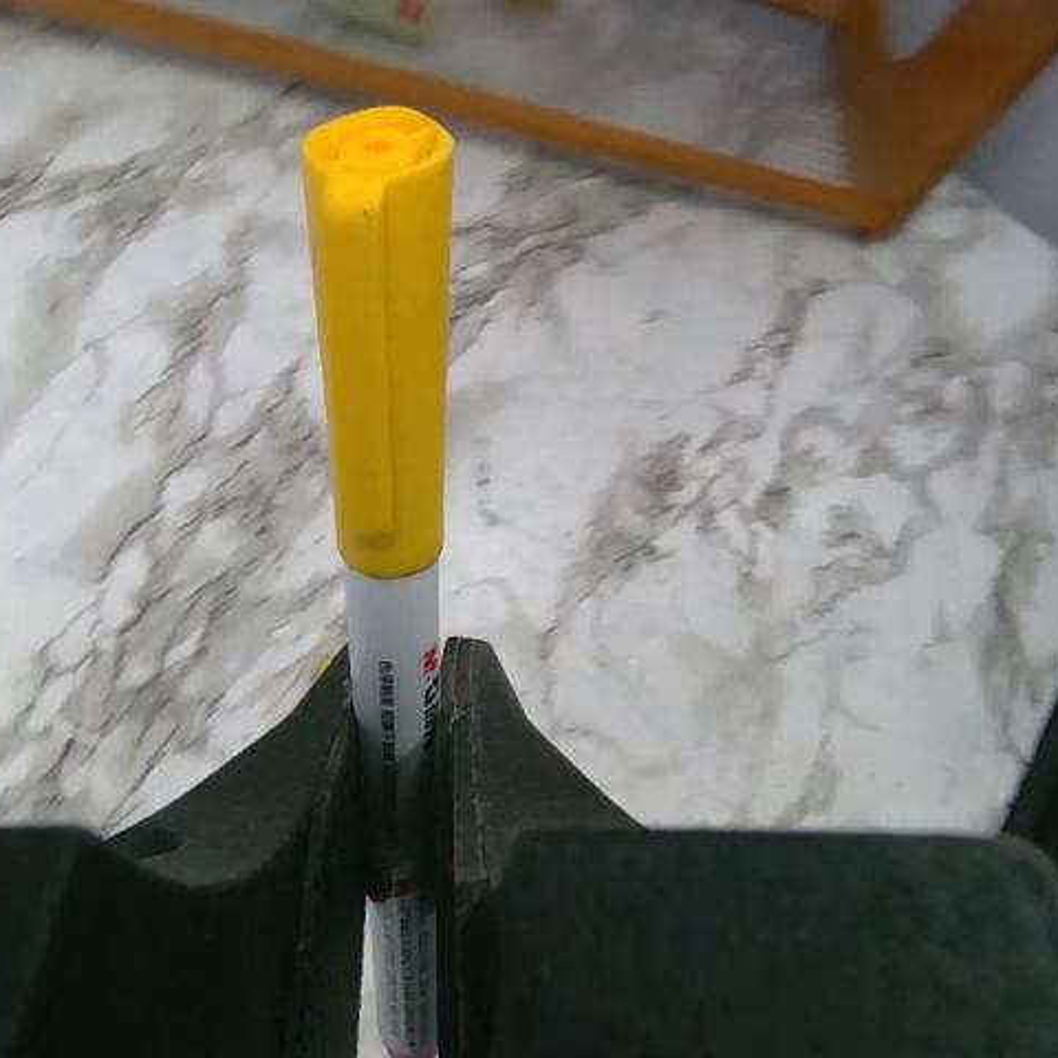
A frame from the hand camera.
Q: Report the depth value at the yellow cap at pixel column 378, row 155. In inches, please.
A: Approximately 2.9 inches.
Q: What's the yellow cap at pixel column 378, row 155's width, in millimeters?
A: That'd be about 11 millimeters.
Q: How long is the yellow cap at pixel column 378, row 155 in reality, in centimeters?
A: Around 4.2 centimeters long.
